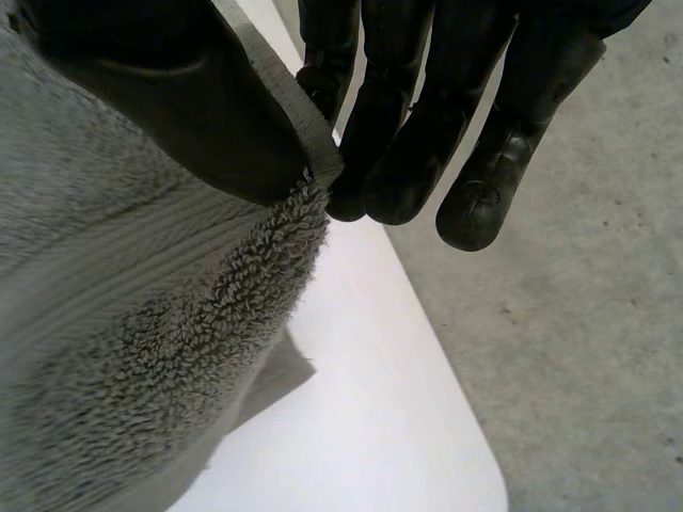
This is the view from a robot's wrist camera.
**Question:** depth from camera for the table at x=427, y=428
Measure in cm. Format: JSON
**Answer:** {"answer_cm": 49.5}

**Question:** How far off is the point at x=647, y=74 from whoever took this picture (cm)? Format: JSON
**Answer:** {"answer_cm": 46.8}

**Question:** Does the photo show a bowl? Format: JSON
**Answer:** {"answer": false}

